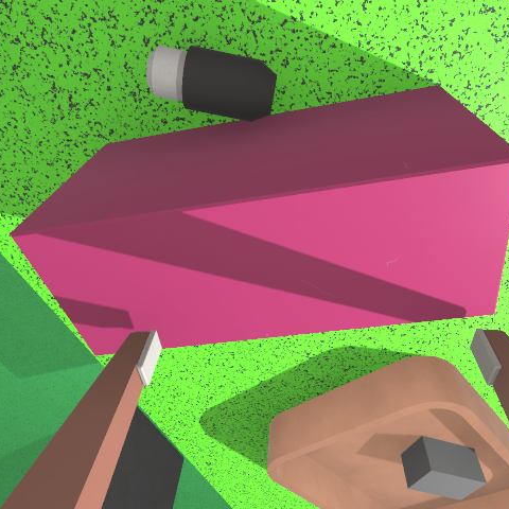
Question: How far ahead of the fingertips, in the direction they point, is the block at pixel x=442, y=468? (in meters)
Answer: 0.055 metres.

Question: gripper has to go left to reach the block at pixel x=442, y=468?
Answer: Nope.

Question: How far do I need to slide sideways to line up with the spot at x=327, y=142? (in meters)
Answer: 0.003 metres to the right.

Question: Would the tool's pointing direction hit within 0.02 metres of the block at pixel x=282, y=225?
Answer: Nope.

